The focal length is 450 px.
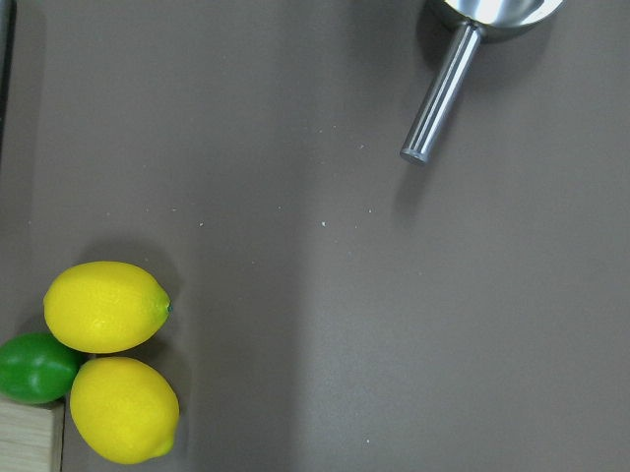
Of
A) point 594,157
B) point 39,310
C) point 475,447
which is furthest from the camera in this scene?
point 39,310

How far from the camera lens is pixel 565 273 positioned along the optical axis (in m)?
0.339

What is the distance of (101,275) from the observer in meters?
0.322

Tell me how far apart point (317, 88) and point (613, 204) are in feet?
0.772

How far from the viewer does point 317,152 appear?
35.1cm

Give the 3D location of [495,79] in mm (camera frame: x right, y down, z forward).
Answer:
(132, -115, 335)

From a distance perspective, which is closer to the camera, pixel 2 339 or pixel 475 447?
pixel 475 447

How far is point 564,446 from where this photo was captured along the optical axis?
34.7cm

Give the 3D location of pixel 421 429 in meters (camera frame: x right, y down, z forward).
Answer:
(0.083, 0.153, 0.356)

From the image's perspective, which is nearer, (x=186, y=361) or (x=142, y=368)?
(x=142, y=368)

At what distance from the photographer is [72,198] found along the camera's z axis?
0.371 meters

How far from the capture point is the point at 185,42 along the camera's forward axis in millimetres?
355

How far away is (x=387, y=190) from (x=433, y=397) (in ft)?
0.543

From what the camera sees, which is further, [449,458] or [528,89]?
[449,458]

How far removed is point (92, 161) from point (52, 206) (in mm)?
50

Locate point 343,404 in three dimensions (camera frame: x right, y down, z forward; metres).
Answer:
(0.021, 0.135, 0.361)

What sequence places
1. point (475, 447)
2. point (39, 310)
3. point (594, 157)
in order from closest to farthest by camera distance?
1. point (594, 157)
2. point (475, 447)
3. point (39, 310)

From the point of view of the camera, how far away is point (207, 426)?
0.373 meters

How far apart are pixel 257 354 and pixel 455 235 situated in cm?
18.1

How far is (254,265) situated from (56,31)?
0.247m

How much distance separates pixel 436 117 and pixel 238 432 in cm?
28.6

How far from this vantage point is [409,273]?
1.149 ft

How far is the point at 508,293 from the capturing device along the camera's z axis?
344 millimetres
